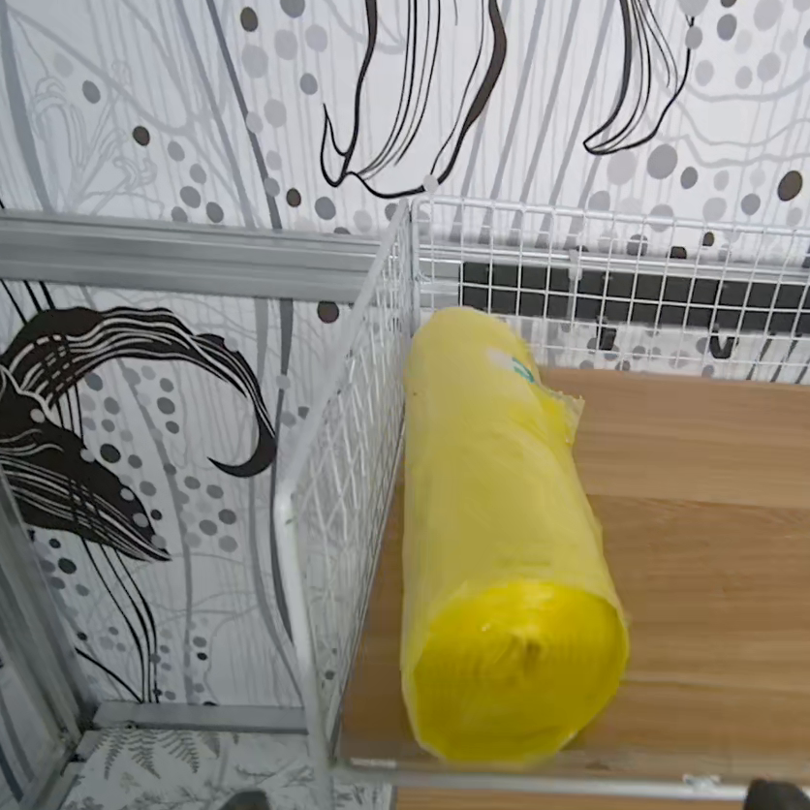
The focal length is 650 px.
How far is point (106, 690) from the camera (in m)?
0.614
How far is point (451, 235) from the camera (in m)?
0.408
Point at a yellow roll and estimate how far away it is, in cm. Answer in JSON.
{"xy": [514, 630], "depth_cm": 13.4}
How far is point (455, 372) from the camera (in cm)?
19.3
